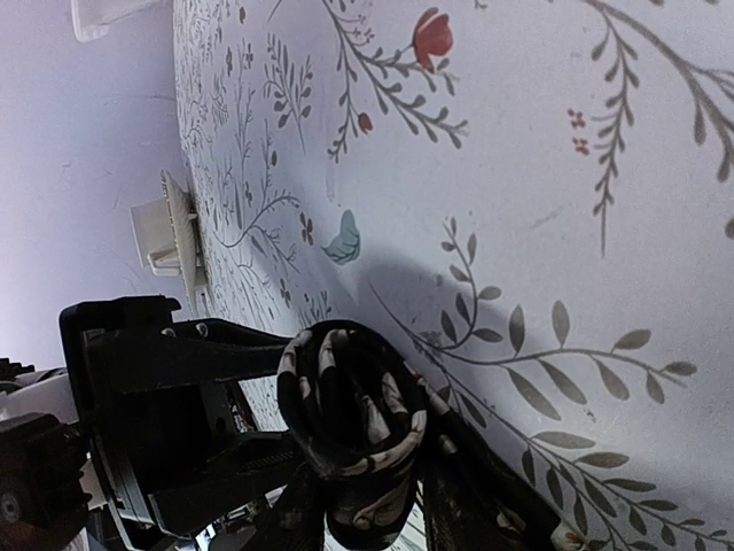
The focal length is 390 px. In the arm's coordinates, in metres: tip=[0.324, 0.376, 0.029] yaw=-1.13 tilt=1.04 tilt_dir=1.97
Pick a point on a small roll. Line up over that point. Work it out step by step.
Small roll: pixel (350, 414)
Spot straight below the gripper: (374, 473)
Gap right in the image ~ -0.008 m
Gap up in the image ~ 0.015 m
Image right, in the arm's axes = (cos(yaw), sin(yaw)) = (cos(-1.13), sin(-1.13)) = (0.427, -0.904)
Image up, in the arm's axes = (-sin(yaw), cos(yaw)) = (0.904, 0.427)
Move = gap right * image right + gap up * image up = -0.008 * (0.427, -0.904) + 0.015 * (0.904, 0.427) = (0.010, 0.014) m
New position = tip + move = (0.324, 0.376) + (0.010, 0.014) = (0.334, 0.390) m
Distance to move = sqrt(0.010**2 + 0.014**2) = 0.017 m
Lined up before the move (within 0.02 m)? 0.017 < 0.02, so yes
